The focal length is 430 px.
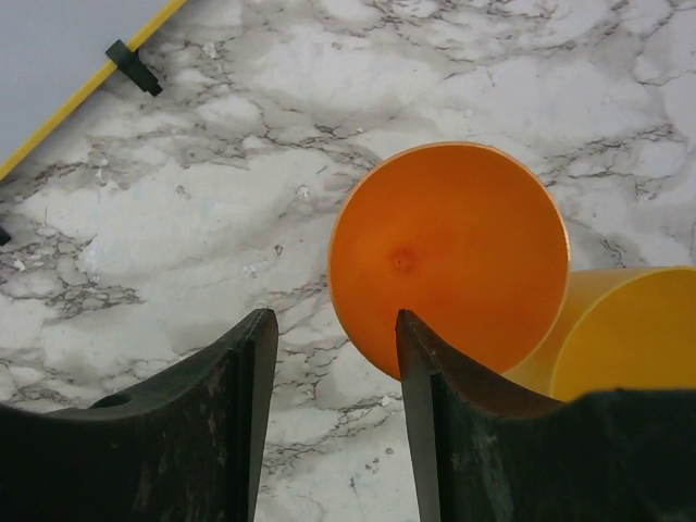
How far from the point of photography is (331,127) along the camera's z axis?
0.305m

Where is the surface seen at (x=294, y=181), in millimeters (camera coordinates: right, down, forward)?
(-41, -59, 305)

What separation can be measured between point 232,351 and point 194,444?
0.097 ft

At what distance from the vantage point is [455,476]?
62mm

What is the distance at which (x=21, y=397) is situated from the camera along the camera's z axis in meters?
0.302

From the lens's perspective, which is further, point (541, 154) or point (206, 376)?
point (541, 154)

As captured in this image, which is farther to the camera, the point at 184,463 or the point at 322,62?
the point at 322,62

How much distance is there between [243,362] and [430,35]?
290 millimetres

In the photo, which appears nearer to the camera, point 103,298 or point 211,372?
point 211,372

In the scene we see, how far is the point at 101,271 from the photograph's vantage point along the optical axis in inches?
11.91

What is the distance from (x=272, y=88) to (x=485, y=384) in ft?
0.920

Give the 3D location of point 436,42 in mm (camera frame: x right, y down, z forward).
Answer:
(62, -160, 306)

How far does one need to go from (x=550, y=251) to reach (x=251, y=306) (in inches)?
8.37

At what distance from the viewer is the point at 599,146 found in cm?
31.0

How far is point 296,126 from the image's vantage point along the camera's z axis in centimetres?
30.5

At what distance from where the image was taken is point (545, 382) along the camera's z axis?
0.151 m

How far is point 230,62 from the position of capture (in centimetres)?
30.3
